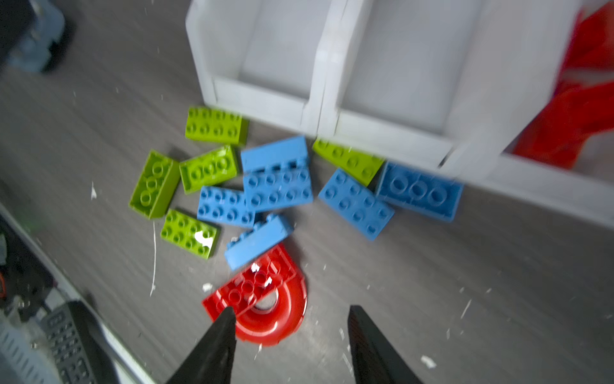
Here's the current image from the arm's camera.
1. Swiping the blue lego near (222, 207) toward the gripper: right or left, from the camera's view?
right
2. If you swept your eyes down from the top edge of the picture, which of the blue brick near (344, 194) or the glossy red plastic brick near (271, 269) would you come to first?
the blue brick
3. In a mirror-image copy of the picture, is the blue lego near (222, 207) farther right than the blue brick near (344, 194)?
yes
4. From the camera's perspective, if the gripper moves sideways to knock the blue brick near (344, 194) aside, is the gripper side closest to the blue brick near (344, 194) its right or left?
right
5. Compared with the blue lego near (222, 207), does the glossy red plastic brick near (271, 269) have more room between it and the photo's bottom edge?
no
